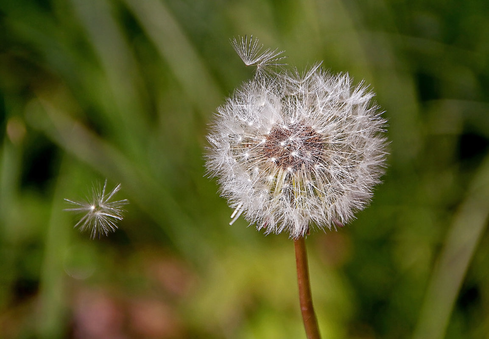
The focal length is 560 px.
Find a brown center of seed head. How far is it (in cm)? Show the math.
Position in the image: (294, 147)
Edges: (264, 144), (323, 150)
Size in the image = sqrt((323 - 264)^2 + (150 - 144)^2) = 59 px
Real size ≈ 1.3 cm
Depth = focal length * real size / size in the image = 560 * 1.3 / 59 = 12.3 cm
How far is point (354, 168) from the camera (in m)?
0.126
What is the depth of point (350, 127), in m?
0.129
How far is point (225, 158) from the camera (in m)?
0.131
